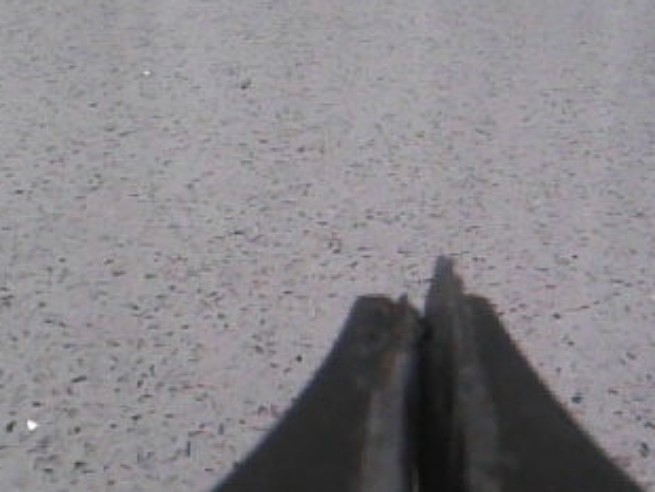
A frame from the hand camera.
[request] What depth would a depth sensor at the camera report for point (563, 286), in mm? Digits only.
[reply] 282
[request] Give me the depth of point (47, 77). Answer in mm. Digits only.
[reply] 390
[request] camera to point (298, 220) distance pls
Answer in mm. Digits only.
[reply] 308
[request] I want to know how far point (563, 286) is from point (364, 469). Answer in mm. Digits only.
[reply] 210
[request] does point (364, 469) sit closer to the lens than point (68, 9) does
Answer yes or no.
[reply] yes
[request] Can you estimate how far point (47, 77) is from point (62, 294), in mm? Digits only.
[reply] 146
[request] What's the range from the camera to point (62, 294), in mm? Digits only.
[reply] 270
